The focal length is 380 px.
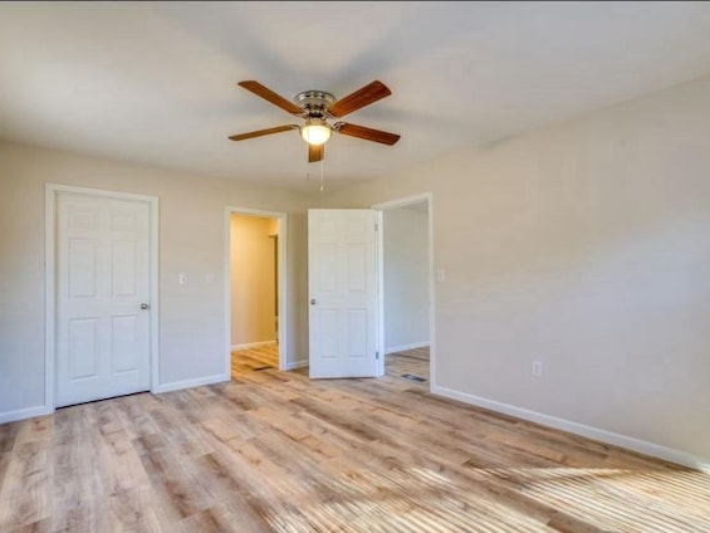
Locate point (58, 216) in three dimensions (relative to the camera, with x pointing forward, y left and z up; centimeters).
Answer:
(340, 273, 46)

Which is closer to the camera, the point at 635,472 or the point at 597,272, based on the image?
the point at 635,472

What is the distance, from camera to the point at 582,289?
9.18ft

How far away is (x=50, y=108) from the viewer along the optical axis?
2.54m

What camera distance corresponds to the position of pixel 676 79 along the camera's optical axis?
90.8 inches

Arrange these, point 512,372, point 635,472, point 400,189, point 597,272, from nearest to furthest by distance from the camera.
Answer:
point 635,472
point 597,272
point 512,372
point 400,189

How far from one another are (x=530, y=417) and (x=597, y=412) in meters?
0.51

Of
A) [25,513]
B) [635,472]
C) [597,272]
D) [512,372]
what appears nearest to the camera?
[25,513]

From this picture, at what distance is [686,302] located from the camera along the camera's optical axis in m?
2.34

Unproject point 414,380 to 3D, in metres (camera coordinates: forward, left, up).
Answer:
(4.35, -0.68, -1.31)

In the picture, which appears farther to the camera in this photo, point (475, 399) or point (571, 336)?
point (475, 399)

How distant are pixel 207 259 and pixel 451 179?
9.14ft

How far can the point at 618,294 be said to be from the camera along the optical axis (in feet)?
8.59

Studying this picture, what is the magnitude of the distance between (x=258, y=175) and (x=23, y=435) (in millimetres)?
3066

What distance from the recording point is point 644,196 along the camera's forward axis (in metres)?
2.50

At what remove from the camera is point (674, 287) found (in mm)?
2386

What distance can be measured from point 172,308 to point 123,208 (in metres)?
1.14

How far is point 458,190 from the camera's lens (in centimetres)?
363

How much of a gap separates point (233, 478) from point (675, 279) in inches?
117

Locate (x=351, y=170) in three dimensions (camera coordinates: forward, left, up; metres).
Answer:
(4.16, 0.04, 1.07)

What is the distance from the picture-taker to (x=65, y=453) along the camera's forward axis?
2530 mm

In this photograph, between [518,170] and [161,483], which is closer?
[161,483]

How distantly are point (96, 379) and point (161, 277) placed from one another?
113 centimetres
